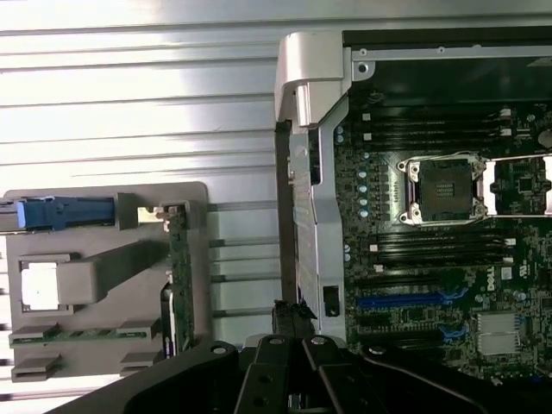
> Is pixel <31, 191> nearer the camera than the tray at pixel <129, 250>, or is it the reverse? Tell me briefly.
The tray at pixel <129, 250> is closest.
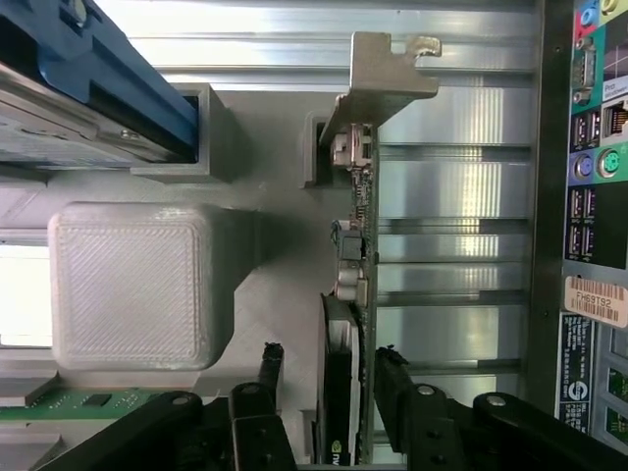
> Is pixel <125, 452> nearer the camera than the GPU at pixel <341, 372>, or is it the reverse? Tell me briefly.
Pixel <125, 452> is closest.
